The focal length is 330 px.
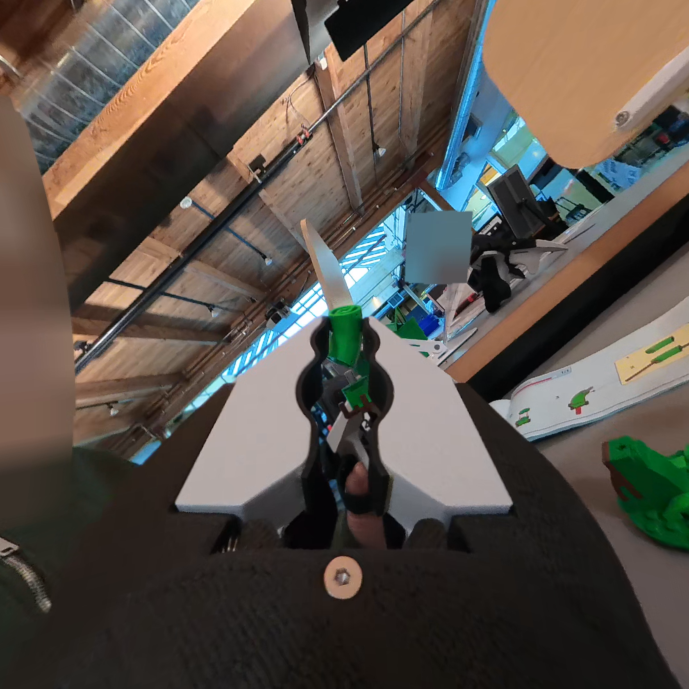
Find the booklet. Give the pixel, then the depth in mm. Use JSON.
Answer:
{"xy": [617, 372], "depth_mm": 289}

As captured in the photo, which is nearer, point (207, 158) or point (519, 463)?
point (519, 463)

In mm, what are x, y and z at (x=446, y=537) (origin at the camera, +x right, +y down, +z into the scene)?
(19, 37, 62)

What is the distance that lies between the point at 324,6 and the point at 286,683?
82.3cm

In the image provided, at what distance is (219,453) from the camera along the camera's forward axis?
2.93 inches

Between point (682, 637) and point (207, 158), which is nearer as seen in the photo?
point (682, 637)

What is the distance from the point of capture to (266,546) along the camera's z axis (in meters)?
0.056

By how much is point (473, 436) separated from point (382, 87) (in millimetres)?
5455

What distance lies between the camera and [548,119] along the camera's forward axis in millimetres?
392

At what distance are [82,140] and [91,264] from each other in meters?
0.747

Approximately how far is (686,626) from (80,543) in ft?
1.102

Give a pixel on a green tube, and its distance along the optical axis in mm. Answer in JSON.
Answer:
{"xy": [344, 335], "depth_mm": 143}

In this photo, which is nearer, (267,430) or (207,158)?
(267,430)

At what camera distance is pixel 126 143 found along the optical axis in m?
2.025

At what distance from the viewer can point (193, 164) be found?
2.031 metres

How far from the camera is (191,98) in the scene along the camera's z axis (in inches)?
79.09

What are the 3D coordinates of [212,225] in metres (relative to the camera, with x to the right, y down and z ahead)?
(-1.401, -1.256, 3.549)

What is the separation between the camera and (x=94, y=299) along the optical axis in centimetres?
358.2

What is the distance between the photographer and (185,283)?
4561 millimetres
